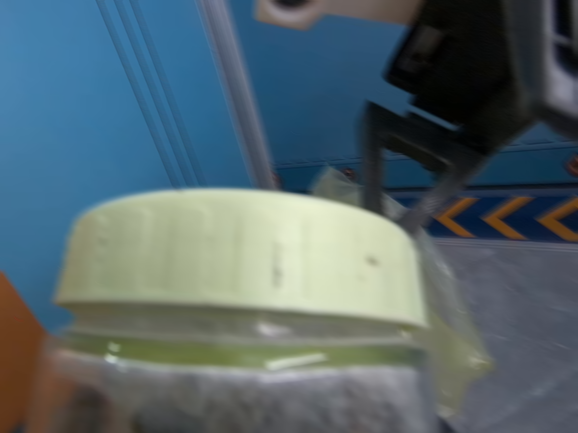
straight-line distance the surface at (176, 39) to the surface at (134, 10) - 0.10 m
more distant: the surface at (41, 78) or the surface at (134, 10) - the surface at (134, 10)
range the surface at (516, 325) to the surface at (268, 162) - 0.57 m
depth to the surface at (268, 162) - 0.90 m
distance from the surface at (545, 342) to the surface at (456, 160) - 0.47 m
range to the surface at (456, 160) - 0.20 m
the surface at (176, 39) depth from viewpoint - 0.64 m
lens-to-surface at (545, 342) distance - 0.54 m
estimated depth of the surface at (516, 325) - 0.57 m
